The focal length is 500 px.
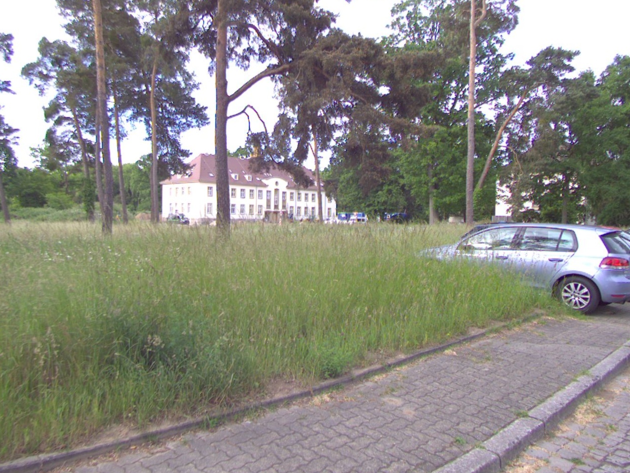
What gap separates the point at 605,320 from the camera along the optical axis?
774 centimetres

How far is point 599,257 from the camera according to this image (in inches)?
343

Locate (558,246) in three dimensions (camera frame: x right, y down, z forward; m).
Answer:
(4.20, 0.15, 9.19)

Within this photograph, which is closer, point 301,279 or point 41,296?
point 41,296

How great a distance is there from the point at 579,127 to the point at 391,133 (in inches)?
2535

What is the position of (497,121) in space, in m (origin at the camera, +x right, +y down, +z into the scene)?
(19.93, -12.22, 57.29)

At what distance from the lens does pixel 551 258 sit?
915cm

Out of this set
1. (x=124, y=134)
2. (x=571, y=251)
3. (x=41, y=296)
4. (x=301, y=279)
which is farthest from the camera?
(x=124, y=134)

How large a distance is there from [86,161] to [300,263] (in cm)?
5487

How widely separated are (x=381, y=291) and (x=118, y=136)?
151 feet

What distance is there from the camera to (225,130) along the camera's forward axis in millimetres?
15354

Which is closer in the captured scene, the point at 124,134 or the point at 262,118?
the point at 262,118

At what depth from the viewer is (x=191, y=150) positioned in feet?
177

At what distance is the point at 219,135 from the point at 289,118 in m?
4.89

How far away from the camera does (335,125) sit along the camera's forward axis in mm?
16203

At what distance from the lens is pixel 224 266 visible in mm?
5220

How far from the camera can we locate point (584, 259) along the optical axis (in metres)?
8.87

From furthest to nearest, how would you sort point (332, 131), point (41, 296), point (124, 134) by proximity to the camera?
point (124, 134) > point (332, 131) > point (41, 296)

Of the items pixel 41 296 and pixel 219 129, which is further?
pixel 219 129

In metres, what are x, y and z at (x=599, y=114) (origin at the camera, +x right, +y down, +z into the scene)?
(33.07, -13.83, 62.03)

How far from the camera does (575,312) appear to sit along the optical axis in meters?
8.22

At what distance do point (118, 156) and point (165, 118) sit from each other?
8.74m

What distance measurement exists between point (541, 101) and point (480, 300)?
53585mm
